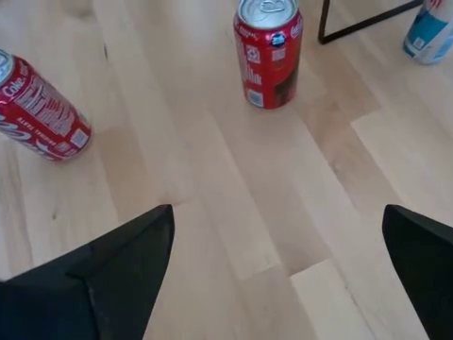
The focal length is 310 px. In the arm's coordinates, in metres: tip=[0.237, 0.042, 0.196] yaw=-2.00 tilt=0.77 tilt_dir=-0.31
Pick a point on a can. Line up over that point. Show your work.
Can: pixel (1, 90)
Going straight down, the gripper lands at: (290, 272)
Gap right in the image: about -0.232 m
Gap up in the image: about 0.132 m
Image right, in the arm's axes = (cos(yaw), sin(yaw)) = (cos(-2.00), sin(-2.00)) = (-0.416, -0.909)
Image up, in the arm's axes = (-sin(yaw), cos(yaw)) = (0.909, -0.416)
Move = gap right * image right + gap up * image up = -0.232 * (-0.416, -0.909) + 0.132 * (0.909, -0.416) = (0.217, 0.156) m
New position = tip + move = (0.237, 0.042) + (0.217, 0.156) = (0.454, 0.198) m
Distance to move = sqrt(0.217^2 + 0.156^2) = 0.267 m
Already lined up (within 0.02 m)? 0.267 >= 0.02, so no
